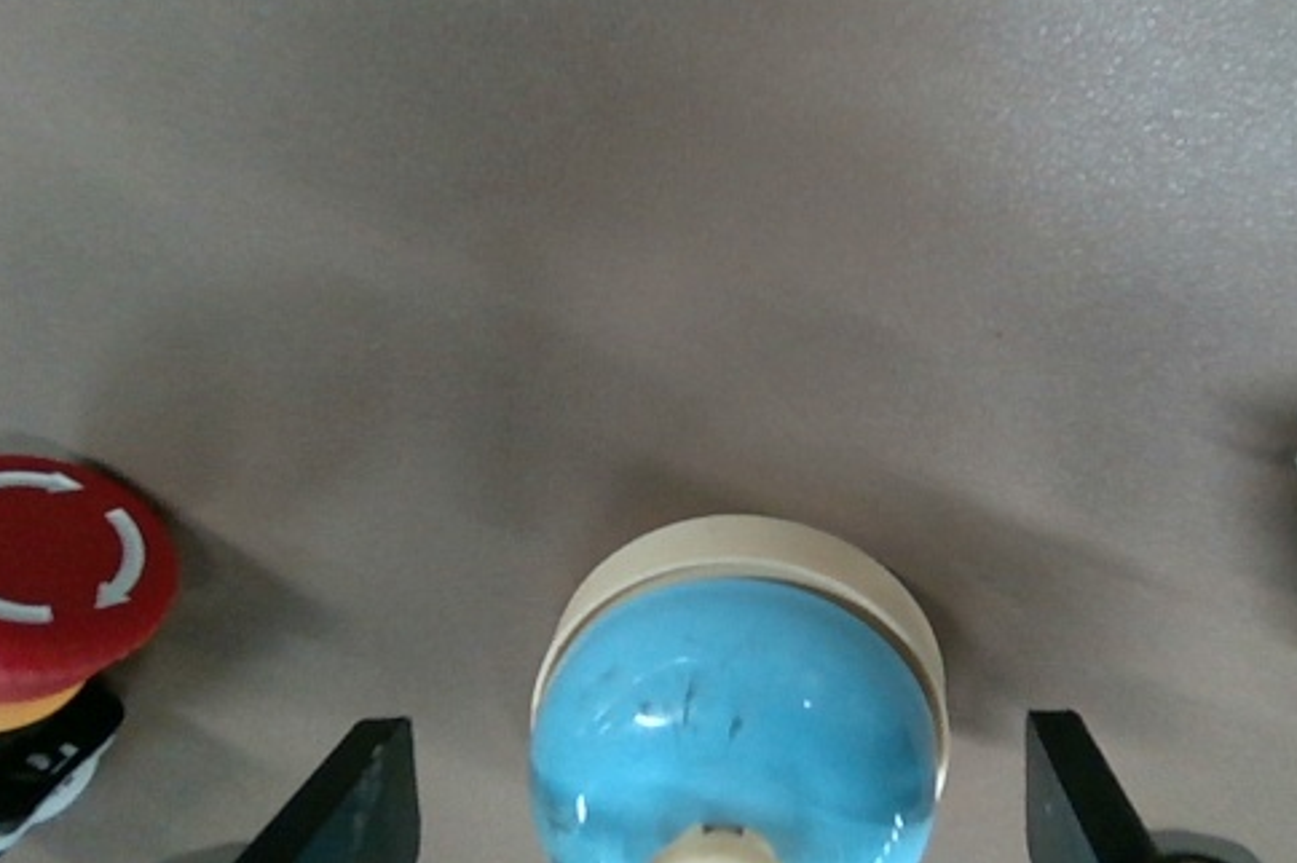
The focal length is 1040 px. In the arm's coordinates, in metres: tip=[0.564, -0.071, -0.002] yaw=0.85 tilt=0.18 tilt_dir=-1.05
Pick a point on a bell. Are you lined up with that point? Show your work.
Bell: at (732, 781)
Going straight down, the gripper lands at: (720, 732)
Gap right in the image: about 0.005 m
Gap up in the image: about 0.017 m (measured in the arm's xy plane; from this camera angle, the point appears below the landing spot)
Image right, in the arm's axes = (cos(yaw), sin(yaw)) = (cos(0.85), sin(0.85)) = (0.660, 0.751)
Image up, in the arm's axes = (-sin(yaw), cos(yaw)) = (-0.751, 0.660)
Move = gap right * image right + gap up * image up = 0.005 * (0.660, 0.751) + 0.017 * (-0.751, 0.660) = (-0.009, 0.015) m
New position = tip + move = (0.564, -0.071) + (-0.009, 0.015) = (0.555, -0.056) m
Length of the move = sqrt((-0.009)^2 + 0.015^2) = 0.017 m
Lined up (within 0.02 m)? 0.017 < 0.02, so yes
